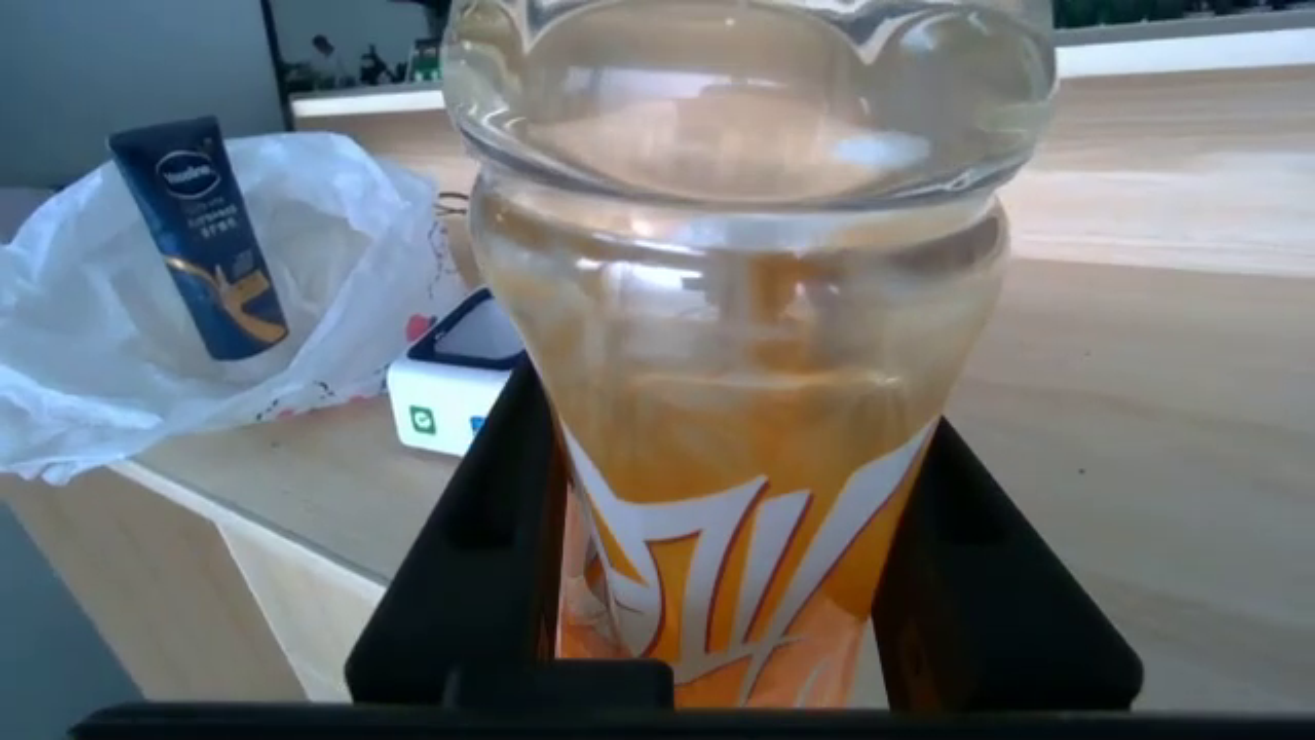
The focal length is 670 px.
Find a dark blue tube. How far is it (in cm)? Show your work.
Pixel: (171, 157)
Edges: (160, 125), (240, 359)
Size in the image = √((240 − 160)² + (359 − 125)²) = 247 px
Actual size ≈ 17.4 cm
Depth = focal length × actual size / size in the image = 670 × 17.4 / 247 = 47.2 cm
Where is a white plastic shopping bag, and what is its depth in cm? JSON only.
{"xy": [344, 225], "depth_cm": 60.5}
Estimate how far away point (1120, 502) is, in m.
0.365
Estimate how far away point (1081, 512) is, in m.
0.361
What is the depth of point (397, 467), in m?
0.423
